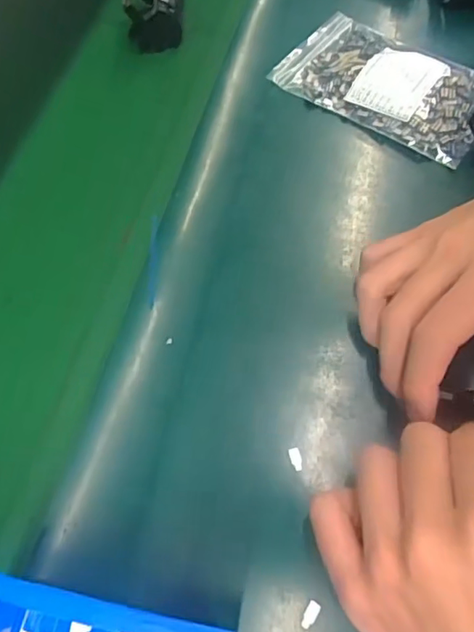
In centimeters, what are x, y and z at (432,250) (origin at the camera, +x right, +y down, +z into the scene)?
(9.9, -3.4, 26.3)

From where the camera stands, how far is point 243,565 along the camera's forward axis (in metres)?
0.262

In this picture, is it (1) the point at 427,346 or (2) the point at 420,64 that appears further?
(2) the point at 420,64

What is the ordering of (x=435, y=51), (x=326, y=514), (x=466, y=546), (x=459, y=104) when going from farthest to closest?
(x=435, y=51), (x=459, y=104), (x=326, y=514), (x=466, y=546)

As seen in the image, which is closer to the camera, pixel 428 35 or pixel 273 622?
pixel 273 622

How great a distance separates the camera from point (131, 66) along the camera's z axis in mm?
425

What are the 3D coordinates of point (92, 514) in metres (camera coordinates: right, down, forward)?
(-0.069, 0.092, 0.270)

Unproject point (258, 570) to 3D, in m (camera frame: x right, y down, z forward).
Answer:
(0.010, 0.115, 0.262)

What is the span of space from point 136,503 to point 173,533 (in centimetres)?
2.3

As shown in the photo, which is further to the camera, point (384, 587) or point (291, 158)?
point (291, 158)

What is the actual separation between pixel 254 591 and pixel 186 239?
18.9 centimetres

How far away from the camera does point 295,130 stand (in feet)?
1.219

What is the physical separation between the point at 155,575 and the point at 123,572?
15mm

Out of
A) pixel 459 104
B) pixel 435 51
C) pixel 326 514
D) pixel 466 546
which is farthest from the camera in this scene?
pixel 435 51

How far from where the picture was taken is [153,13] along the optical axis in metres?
0.388

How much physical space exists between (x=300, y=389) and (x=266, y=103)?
216 mm

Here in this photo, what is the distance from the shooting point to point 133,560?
0.261m

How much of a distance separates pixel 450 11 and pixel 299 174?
8.31 inches

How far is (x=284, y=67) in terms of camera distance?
377mm

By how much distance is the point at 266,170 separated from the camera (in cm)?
35.5

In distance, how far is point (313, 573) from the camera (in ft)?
0.850

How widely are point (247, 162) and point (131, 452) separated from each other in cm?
20.0

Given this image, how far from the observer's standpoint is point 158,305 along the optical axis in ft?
1.023
